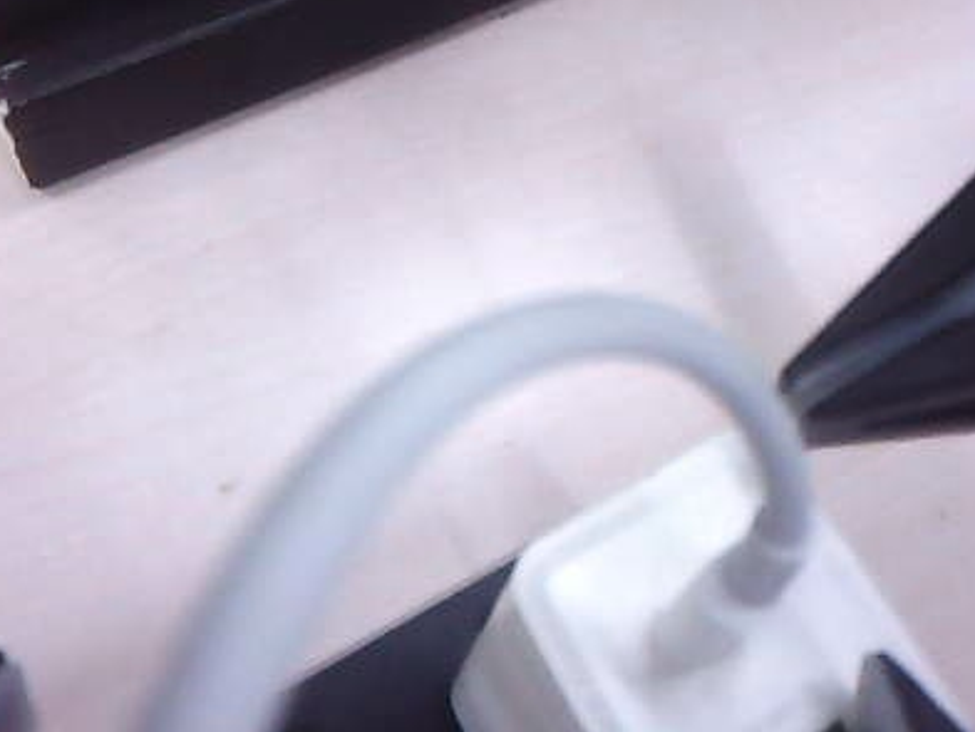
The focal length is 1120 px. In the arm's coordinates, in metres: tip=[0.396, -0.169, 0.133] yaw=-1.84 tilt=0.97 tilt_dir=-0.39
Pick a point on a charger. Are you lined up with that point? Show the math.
Charger: at (688, 666)
Where the gripper would land if lowered vertically: (382, 715)
Offset right in the image ≈ 0.024 m
Offset up in the image ≈ 0.002 m
Image right, in the arm's axes = (cos(yaw), sin(yaw)) = (cos(-1.84), sin(-1.84)) = (-0.266, -0.964)
Image up, in the arm's axes = (-sin(yaw), cos(yaw)) = (0.964, -0.266)
Move = offset right * image right + offset up * image up = 0.024 * (-0.266, -0.964) + 0.002 * (0.964, -0.266) = (-0.004, -0.024) m
New position = tip + move = (0.396, -0.169) + (-0.004, -0.024) = (0.392, -0.193) m
Distance to move = sqrt((-0.004)^2 + (-0.024)^2) = 0.024 m
Lined up (within 0.02 m)? 0.024 >= 0.02, so no
